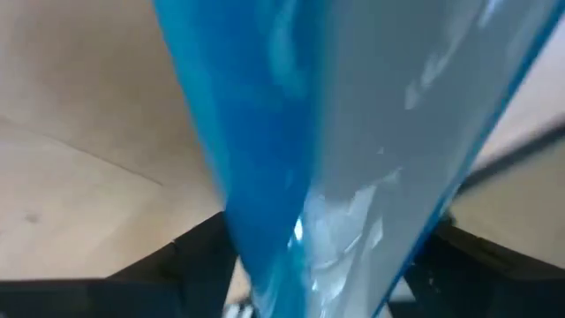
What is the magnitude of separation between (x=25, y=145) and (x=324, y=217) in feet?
0.260

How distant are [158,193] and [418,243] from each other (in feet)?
0.251

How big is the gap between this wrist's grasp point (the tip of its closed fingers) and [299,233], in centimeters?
1.6

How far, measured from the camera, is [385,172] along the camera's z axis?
0.087 meters

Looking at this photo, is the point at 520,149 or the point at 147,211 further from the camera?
the point at 520,149

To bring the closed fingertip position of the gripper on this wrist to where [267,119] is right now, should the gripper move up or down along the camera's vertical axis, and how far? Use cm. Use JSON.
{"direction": "up", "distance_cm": 3.0}

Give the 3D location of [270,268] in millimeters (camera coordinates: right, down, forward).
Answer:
(-5, 38, 102)

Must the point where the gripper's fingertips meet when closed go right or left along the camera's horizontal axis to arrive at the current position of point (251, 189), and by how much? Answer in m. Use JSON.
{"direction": "left", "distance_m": 0.020}

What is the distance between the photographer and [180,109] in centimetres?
6.4

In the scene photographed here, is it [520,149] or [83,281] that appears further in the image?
[520,149]

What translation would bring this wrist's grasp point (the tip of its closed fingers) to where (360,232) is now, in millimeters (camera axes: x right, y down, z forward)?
(15, 5, -13)

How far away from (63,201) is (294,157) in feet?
0.206

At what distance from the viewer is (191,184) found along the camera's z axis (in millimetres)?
81

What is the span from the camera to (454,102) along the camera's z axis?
80mm

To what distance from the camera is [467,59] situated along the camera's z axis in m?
0.073

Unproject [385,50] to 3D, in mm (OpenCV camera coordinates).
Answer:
(24, -27, 69)

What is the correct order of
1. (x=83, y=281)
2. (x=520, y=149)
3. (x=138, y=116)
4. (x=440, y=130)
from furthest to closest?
(x=520, y=149) > (x=440, y=130) > (x=138, y=116) > (x=83, y=281)

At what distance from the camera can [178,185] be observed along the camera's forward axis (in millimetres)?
80

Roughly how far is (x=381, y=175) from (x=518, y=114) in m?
0.049

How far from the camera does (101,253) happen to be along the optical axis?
0.311ft

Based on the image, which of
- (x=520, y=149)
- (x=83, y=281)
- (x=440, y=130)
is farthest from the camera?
(x=520, y=149)

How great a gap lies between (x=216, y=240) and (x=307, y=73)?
5.1 cm

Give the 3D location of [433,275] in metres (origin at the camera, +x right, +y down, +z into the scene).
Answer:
(0.040, 0.031, 0.077)

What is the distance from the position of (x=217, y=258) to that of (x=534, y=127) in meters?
0.113

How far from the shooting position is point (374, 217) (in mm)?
94

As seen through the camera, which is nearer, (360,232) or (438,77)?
(438,77)

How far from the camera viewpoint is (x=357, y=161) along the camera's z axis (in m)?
0.085
